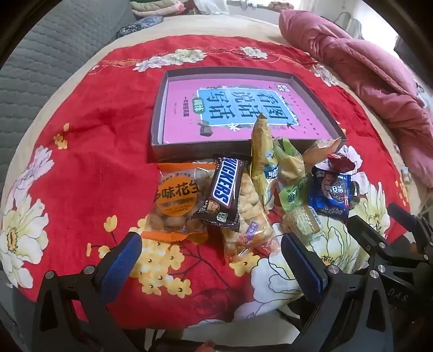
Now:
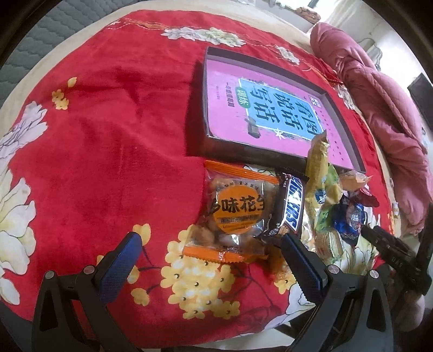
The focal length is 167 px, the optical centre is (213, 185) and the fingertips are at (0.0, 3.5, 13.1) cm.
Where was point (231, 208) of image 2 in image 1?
[168, 194]
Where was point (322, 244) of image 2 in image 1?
[288, 222]
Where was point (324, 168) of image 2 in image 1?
[267, 143]
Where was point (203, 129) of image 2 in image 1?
[151, 141]
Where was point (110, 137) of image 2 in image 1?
[94, 163]
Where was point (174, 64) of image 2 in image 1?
[140, 94]
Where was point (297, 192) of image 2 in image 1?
[230, 171]
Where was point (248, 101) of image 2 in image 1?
[203, 107]
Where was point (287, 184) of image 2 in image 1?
[220, 166]
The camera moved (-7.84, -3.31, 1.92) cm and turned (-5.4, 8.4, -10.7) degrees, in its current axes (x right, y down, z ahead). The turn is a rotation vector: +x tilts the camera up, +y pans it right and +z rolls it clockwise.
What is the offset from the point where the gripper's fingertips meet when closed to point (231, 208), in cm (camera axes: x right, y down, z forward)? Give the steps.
Match in image 1: (168, 194)
Lens distortion: small
Corrected for the turn = (168, 194) rotated by (5.4, -8.4, 10.7) degrees = (141, 167)
Shift in x = 141 - 231 = -90 px
Pixels from centre = 141 - 213 = -72 px
Depth = (focal length · move right - pixels from centre · move ahead) / shift = (167 · (-7.84) - (-72) · 1.92) / (-90) = (-1309.28 - (-138.24)) / (-90) = -1171.04 / (-90) = 13.0 cm
Right of the camera = (x - centre x) · depth / focal length = (231 - 213) · 13.0 / 167 = 1.4 cm
Down from the camera = (y - centre y) · depth / focal length = (208 - 185) · 13.0 / 167 = 1.8 cm
Offset = (right, down, depth) - fingertips = (1.4, 1.8, 13.0) - (0.0, 3.5, 13.1) = (1.4, -1.7, -0.1) cm
Between the fingers? maybe
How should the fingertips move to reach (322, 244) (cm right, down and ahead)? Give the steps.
Match in image 1: (288, 222)
Lens distortion: too large to triangulate
Depth by eye ≈ 15.5 cm
Right of the camera ≈ 12.7 cm
Down from the camera ≈ 6.9 cm
Offset = (right, down, depth) - fingertips = (12.7, 6.9, 15.5) - (0.0, 3.5, 13.1) = (12.7, 3.4, 2.4) cm
Between the fingers? no
